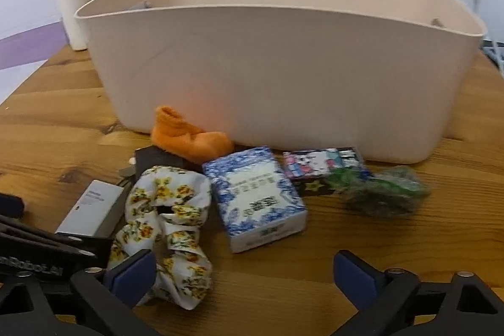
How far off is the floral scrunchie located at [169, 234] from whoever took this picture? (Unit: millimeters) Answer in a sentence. The depth at the floral scrunchie located at [169, 234] is 166 millimetres.
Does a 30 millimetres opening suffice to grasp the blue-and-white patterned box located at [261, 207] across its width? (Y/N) N
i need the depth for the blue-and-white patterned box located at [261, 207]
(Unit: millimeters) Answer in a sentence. Relative to the camera, the blue-and-white patterned box located at [261, 207] sits at a depth of 182 millimetres.
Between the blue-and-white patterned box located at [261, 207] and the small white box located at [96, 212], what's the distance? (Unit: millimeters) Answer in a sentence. The blue-and-white patterned box located at [261, 207] and the small white box located at [96, 212] are 110 millimetres apart.
